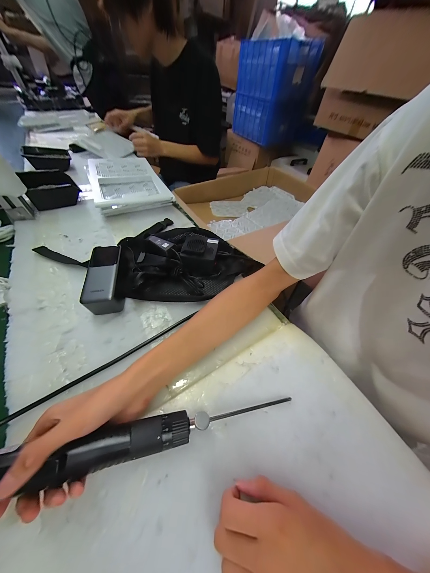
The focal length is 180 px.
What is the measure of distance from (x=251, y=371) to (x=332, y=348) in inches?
6.91

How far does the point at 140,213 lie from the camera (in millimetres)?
553

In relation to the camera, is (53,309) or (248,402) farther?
(53,309)

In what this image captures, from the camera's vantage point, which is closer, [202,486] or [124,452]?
[124,452]

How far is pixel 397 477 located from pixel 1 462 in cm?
42.1

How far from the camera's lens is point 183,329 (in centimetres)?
26.9

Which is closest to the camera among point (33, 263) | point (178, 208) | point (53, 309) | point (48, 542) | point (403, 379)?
point (48, 542)

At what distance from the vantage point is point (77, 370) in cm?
27.7

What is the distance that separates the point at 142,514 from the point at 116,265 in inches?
13.13

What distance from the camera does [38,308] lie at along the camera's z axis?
0.326m

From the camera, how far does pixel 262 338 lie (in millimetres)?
320

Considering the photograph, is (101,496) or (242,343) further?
(242,343)

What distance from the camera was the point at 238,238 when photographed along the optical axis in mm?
548

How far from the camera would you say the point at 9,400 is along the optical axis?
244 mm

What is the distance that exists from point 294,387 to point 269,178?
1.088 meters

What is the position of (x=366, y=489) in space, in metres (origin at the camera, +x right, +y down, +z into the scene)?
(0.177, 0.237, 0.212)

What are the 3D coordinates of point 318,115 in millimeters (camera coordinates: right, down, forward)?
(771, -1274, 1351)

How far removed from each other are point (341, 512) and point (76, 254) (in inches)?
24.04

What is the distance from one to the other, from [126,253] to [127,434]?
32.5 centimetres

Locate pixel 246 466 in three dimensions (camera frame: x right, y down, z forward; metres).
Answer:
(0.038, 0.220, 0.222)

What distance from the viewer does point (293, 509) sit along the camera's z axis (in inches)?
6.96

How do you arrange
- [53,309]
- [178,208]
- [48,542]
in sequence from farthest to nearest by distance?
1. [178,208]
2. [53,309]
3. [48,542]

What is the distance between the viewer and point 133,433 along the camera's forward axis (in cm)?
20.3
